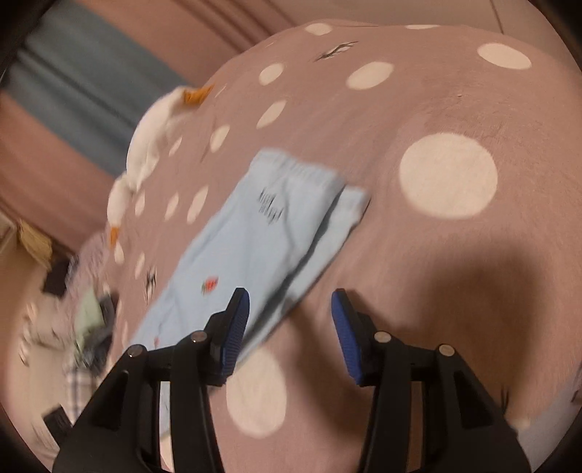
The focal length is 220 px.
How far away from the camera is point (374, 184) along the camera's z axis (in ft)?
0.445

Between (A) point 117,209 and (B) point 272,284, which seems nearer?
(B) point 272,284

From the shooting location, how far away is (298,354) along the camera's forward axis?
11.7 centimetres

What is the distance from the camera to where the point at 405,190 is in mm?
119

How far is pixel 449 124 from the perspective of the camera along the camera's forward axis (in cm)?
11.0

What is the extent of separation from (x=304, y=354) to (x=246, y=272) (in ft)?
0.247

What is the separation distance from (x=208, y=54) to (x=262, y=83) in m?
0.954

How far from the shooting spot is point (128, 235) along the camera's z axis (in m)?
0.531

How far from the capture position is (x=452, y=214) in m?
0.094

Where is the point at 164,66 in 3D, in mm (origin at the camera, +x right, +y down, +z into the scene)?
(-727, -979, 830)

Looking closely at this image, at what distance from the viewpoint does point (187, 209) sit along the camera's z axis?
1.206 feet

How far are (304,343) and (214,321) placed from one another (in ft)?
0.186

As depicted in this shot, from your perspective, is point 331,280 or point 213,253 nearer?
point 331,280

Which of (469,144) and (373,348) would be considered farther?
(469,144)

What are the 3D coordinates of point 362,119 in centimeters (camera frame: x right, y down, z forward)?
(6.3, -10.4, 17.1)

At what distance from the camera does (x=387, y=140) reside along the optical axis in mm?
143

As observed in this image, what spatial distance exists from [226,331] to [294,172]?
0.443 feet

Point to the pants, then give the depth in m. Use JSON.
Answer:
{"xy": [254, 247], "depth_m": 0.169}
